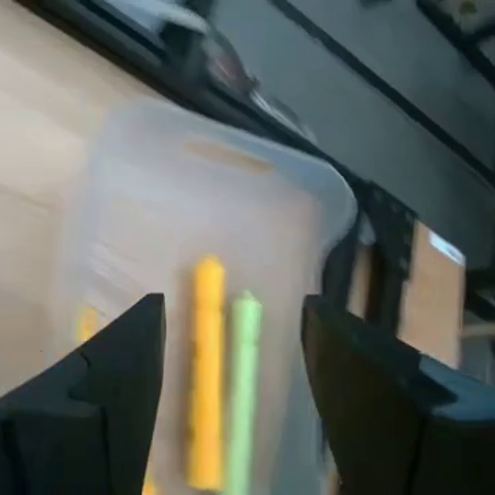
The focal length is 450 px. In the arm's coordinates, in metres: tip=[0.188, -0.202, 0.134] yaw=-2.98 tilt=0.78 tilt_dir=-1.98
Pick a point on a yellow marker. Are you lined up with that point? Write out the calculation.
Yellow marker: at (206, 439)
Spot straight below the gripper: (85, 350)
Error right in the picture ≈ 0.064 m
Error up in the picture ≈ -0.044 m
Picture right, in the arm's axes = (cos(yaw), sin(yaw)) = (cos(-2.98), sin(-2.98)) = (-0.987, -0.161)
Picture up, in the arm's axes = (-sin(yaw), cos(yaw)) = (0.161, -0.987)
Move = error right × picture right + error up × picture up = 0.064 × (-0.987, -0.161) + (-0.044) × (0.161, -0.987) = (-0.070, 0.033) m
New position = tip + move = (0.188, -0.202) + (-0.070, 0.033) = (0.118, -0.169) m
Distance to move = √((-0.070)² + 0.033²) = 0.077 m
Lined up (within 0.02 m)? 0.077 ≥ 0.02, so no
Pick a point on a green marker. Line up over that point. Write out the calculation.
Green marker: at (246, 307)
Spot straight below the gripper: (85, 350)
Error right in the picture ≈ 0.088 m
Error up in the picture ≈ 0.026 m
Picture right, in the arm's axes = (cos(yaw), sin(yaw)) = (cos(-2.98), sin(-2.98)) = (-0.987, -0.161)
Picture up, in the arm's axes = (-sin(yaw), cos(yaw)) = (0.161, -0.987)
Move = error right × picture right + error up × picture up = 0.088 × (-0.987, -0.161) + 0.026 × (0.161, -0.987) = (-0.083, -0.040) m
New position = tip + move = (0.188, -0.202) + (-0.083, -0.040) = (0.105, -0.242) m
Distance to move = √((-0.083)² + (-0.040)²) = 0.092 m
Lined up already (within 0.02 m)? 0.092 ≥ 0.02, so no
